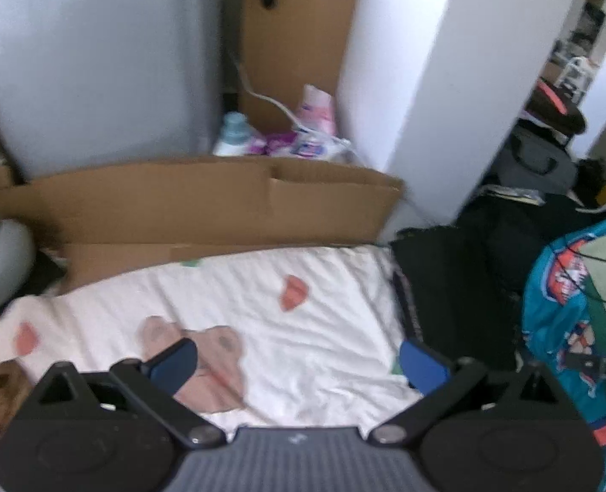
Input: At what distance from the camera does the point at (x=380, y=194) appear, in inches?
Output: Approx. 20.9 inches.
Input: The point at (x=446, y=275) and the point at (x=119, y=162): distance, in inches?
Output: Approx. 24.7 inches.
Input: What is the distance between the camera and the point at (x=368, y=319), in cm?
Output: Approx. 55.6 centimeters.
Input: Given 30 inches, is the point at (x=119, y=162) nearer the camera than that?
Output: Yep.
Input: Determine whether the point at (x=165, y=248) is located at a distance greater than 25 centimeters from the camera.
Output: Yep.
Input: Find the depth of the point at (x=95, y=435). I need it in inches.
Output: Approx. 1.8 inches.
